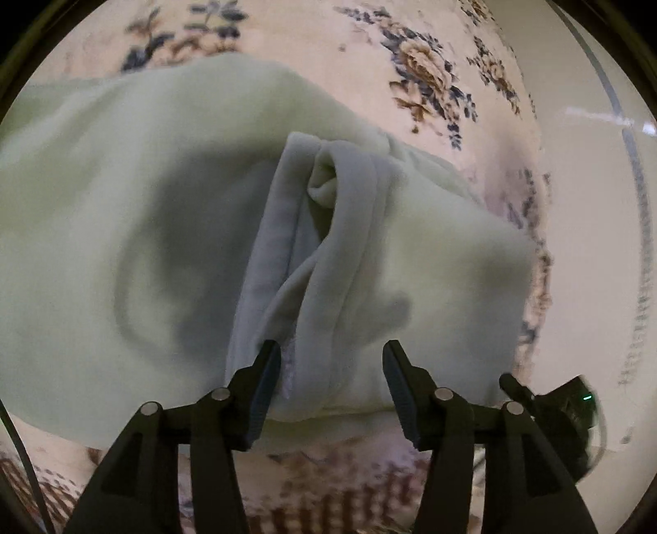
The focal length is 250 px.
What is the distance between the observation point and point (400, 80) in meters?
0.206

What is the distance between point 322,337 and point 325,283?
0.024 m

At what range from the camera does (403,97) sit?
21.1cm

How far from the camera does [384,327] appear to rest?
14.8 cm

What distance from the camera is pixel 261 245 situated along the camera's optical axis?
0.125 metres

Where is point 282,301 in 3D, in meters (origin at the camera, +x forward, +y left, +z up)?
(0.113, 0.023, -0.012)

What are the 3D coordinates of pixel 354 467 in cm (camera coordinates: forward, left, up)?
(22.9, -2.7, -22.4)

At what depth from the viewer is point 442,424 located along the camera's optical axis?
6.2 centimetres

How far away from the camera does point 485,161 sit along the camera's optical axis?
0.296 metres

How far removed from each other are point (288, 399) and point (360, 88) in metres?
0.256

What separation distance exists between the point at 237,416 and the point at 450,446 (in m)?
0.065

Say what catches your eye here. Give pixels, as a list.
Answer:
- pants [123,230]

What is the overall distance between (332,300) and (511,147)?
50.1 cm

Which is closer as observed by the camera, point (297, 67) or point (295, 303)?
point (295, 303)

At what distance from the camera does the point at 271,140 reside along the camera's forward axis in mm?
129

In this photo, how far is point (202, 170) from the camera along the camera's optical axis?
119mm

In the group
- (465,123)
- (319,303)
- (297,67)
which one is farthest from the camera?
(465,123)

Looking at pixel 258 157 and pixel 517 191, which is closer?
pixel 258 157
